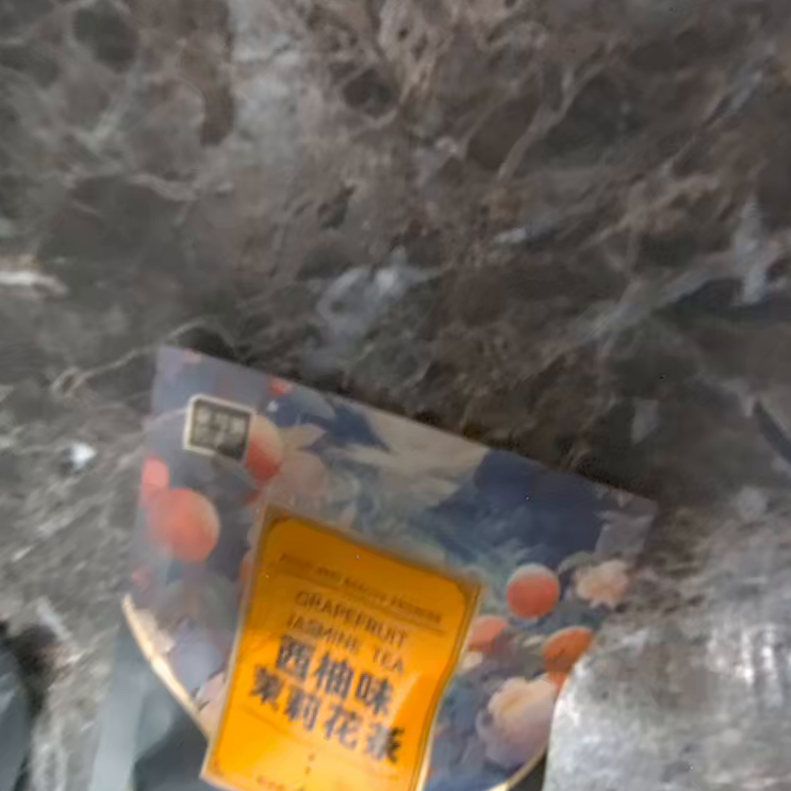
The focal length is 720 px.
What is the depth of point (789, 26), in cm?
9.7
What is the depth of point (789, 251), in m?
0.103
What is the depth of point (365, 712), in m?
0.125
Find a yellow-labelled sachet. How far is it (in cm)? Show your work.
Pixel: (351, 638)
Opposite edges: (235, 652), (436, 710)
Size in pixels = sqrt((436 - 235)^2 + (710 - 652)^2) = 209 px
True size ≈ 3.7 cm
Distance = focal length * true size / size in pixels = 720 * 3.7 / 209 = 12.7 cm
